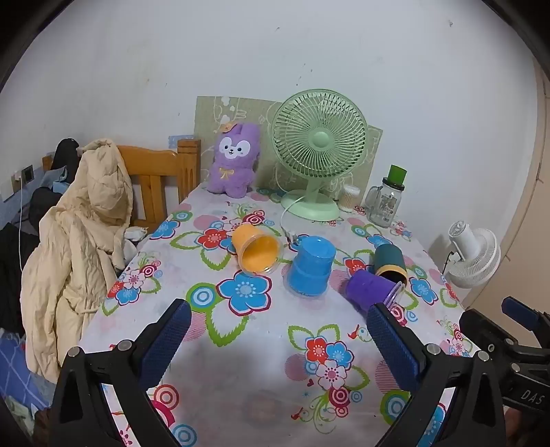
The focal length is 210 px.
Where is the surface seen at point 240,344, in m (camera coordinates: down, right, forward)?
(0.131, -0.046, 0.239)

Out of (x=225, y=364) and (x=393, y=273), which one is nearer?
(x=225, y=364)

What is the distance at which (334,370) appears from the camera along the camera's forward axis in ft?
0.731

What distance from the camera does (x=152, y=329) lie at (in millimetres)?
76

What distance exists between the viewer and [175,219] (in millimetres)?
446

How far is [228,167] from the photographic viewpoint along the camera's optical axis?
0.543 metres

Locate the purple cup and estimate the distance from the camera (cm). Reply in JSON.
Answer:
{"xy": [372, 286], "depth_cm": 28.2}

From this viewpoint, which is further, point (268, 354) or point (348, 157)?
point (348, 157)

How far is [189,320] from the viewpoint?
106 mm

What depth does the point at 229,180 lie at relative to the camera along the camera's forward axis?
55.5 cm

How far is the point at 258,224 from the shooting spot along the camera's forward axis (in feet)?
1.590

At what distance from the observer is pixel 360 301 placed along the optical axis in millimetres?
293

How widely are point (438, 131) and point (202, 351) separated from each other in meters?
0.919

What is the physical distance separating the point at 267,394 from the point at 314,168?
16.87 inches

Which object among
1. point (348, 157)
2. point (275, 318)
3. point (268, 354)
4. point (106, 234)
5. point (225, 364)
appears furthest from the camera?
point (106, 234)

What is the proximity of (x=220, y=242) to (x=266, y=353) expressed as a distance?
237mm

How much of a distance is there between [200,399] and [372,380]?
210mm

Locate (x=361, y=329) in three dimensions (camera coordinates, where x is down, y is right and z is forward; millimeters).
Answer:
(135, 126, 280)
